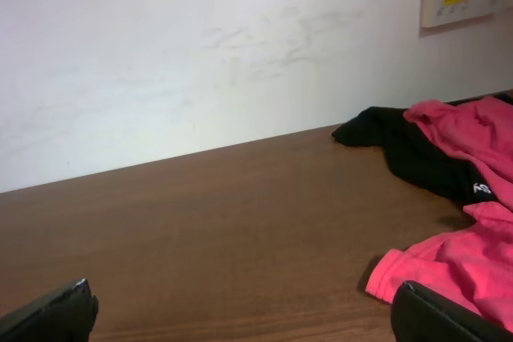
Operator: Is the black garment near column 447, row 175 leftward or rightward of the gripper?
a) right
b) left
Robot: a) right
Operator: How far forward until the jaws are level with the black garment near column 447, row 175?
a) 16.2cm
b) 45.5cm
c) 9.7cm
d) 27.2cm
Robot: d) 27.2cm
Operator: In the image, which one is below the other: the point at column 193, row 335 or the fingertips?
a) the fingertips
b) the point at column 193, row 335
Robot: b) the point at column 193, row 335
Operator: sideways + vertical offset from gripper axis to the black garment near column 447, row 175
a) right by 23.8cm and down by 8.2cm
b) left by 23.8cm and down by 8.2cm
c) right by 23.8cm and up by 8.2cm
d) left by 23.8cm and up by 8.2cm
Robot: a) right by 23.8cm and down by 8.2cm
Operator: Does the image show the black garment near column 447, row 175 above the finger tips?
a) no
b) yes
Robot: b) yes
